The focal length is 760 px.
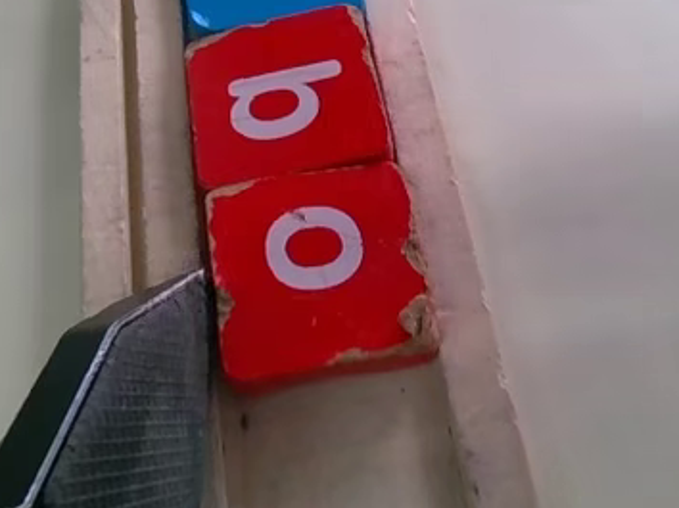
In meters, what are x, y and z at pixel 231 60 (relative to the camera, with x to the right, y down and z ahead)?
(-0.018, -0.032, 0.125)

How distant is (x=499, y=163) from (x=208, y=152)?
51 millimetres

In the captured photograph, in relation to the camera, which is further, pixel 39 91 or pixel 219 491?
pixel 39 91

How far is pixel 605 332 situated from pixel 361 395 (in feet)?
0.138

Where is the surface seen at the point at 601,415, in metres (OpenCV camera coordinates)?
(0.041, 0.025, 0.117)

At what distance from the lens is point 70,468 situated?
66 millimetres

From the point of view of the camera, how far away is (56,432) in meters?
0.067

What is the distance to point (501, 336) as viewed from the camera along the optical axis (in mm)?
121

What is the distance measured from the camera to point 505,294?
12.4 cm

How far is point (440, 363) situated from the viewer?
11.2cm

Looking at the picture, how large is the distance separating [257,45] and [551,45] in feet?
0.192

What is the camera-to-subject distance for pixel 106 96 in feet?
0.429

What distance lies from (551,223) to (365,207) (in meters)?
0.037

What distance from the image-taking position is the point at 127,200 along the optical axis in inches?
4.86

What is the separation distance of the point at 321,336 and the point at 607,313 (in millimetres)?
50

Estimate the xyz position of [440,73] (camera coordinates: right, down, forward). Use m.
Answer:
(0.019, -0.034, 0.142)

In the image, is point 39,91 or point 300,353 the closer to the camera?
point 300,353

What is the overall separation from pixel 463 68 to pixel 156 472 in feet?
0.311

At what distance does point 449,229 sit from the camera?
0.121 meters

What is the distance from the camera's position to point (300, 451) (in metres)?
0.109
